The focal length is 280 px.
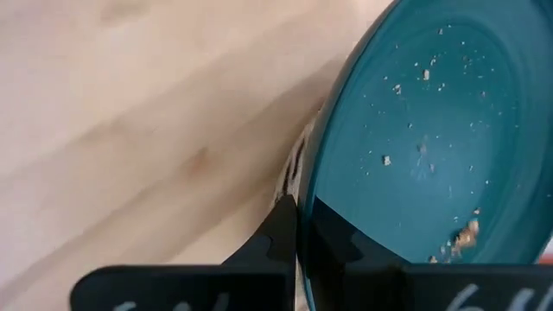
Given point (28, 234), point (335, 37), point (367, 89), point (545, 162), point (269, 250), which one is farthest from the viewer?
point (335, 37)

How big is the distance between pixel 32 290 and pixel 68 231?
0.106 feet

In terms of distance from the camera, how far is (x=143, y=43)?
16.3 centimetres

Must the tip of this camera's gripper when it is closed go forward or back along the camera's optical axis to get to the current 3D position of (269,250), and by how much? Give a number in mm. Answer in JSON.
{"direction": "back", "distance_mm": 46}

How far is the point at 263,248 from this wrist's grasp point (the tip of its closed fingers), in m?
0.047

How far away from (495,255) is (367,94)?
149mm

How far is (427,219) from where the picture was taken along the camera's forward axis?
149 mm

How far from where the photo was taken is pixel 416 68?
116 mm

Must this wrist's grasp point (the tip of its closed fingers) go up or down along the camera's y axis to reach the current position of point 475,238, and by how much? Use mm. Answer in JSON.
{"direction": "down", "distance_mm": 31}

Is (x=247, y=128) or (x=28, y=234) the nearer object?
(x=28, y=234)

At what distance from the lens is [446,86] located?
0.128 metres

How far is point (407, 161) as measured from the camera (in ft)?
0.433

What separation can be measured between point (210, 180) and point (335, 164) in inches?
3.96

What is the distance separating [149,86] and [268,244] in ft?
0.451

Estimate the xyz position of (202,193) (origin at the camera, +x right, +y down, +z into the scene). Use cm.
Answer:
(-4.7, 2.4, 18.3)

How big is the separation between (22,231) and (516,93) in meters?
0.267

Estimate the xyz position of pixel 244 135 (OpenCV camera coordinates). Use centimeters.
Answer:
(-2.0, -1.5, 19.5)

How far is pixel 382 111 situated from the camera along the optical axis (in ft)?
0.382

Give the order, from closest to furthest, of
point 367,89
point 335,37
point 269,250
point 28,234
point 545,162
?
point 269,250 → point 367,89 → point 28,234 → point 545,162 → point 335,37

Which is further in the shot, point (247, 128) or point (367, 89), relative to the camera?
point (247, 128)

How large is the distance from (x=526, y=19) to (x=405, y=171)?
89 mm

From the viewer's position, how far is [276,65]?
20.5 cm

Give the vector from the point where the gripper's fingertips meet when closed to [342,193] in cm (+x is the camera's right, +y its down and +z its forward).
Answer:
(1.8, -0.4, 0.7)

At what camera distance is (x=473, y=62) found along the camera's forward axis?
0.423 ft

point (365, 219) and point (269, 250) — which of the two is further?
point (365, 219)

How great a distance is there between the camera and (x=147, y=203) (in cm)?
16.8

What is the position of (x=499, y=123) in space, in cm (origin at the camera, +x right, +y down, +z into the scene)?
(12.4, -1.8, 15.3)
